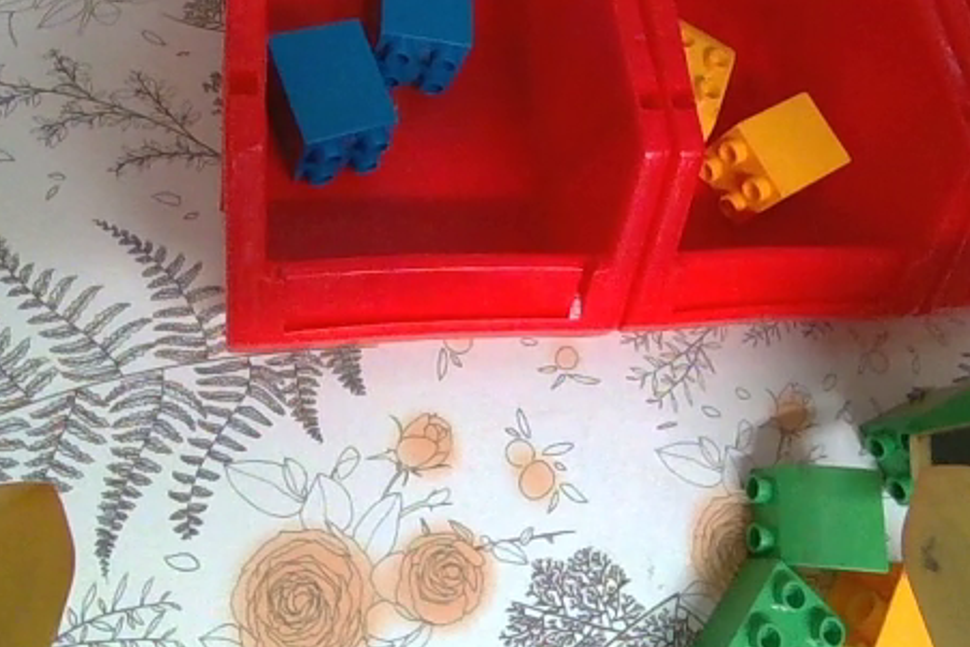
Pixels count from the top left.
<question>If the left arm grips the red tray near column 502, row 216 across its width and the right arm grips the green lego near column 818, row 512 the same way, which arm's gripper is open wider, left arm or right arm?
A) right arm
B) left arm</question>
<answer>B</answer>
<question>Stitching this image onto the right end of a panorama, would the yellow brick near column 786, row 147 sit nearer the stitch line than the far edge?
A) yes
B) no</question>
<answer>B</answer>
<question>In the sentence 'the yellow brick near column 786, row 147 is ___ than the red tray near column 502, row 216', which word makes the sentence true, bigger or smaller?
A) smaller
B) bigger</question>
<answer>A</answer>
